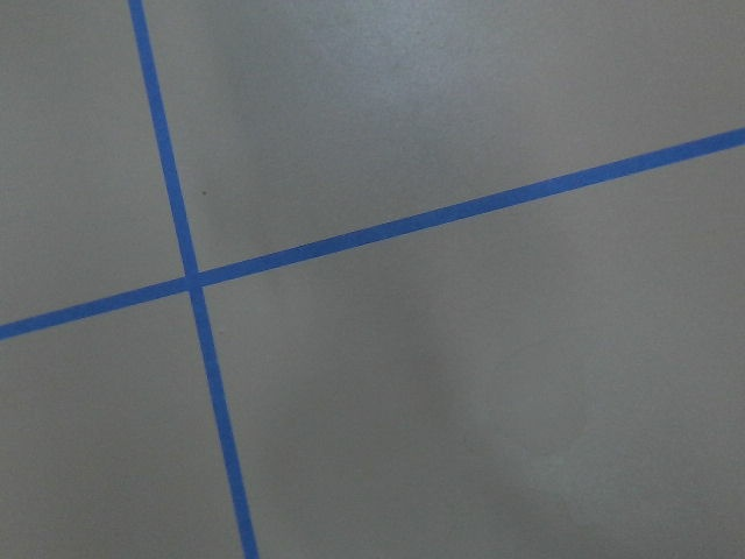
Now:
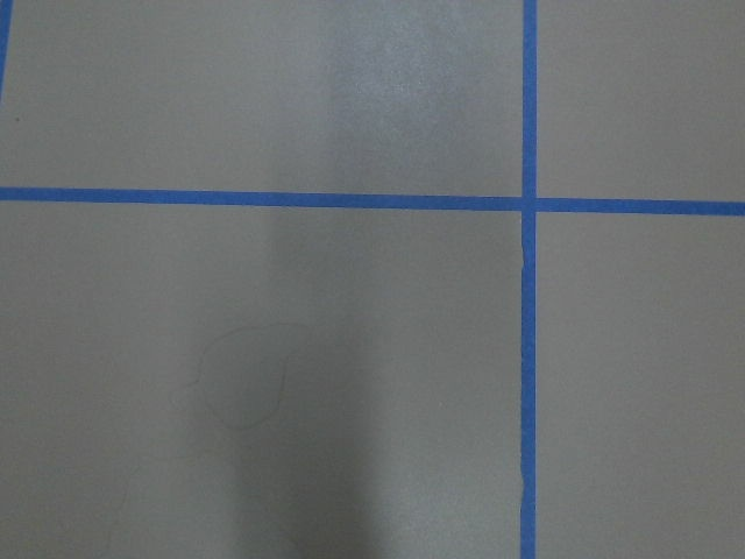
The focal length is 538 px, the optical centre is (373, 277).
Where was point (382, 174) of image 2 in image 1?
[627, 132]
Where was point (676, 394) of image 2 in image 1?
out of view
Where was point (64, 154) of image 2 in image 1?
[265, 215]
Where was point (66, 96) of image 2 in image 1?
[246, 151]
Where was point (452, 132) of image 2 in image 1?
[694, 60]
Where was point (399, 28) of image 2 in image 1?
out of view
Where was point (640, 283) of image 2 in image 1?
out of view
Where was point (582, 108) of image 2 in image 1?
out of view
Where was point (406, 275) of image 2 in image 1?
[691, 238]
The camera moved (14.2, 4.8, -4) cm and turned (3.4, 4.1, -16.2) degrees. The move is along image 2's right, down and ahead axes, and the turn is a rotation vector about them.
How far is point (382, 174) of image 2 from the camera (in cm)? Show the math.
Match in image 1: (627, 132)
Lens distortion: small
Corrected for the turn = (627, 132) rotated by (-3.4, -4.1, 16.2) degrees = (604, 237)
Parallax in x = 604 - 382 = 222 px
Pixels from centre = 604 - 373 = 231 px
Depth = (focal length · move right - pixels from centre · move ahead) / parallax = (538 · 14.2 - 231 · (-4)) / 222 = (7639.6 - (-924)) / 222 = 8563.6 / 222 = 38.6 cm
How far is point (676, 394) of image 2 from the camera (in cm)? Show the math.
Match in image 1: out of view, so can't triangulate
Depth by eye ≈ 36.1 cm
